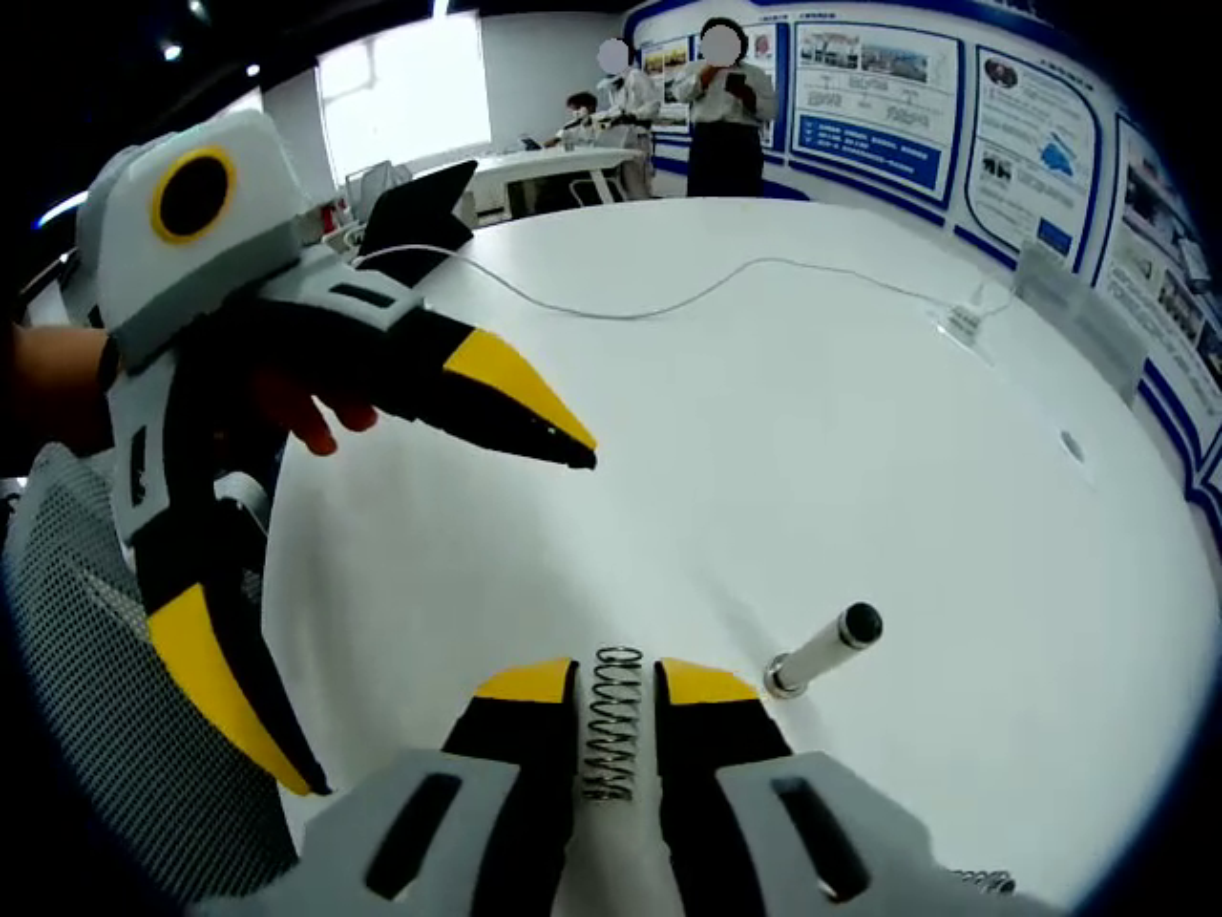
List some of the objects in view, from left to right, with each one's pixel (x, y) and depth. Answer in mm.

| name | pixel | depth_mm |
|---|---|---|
| black laptop | [417, 211] | 335 |
| white desk | [493, 174] | 1428 |
| white cylinder | [856, 629] | 75 |

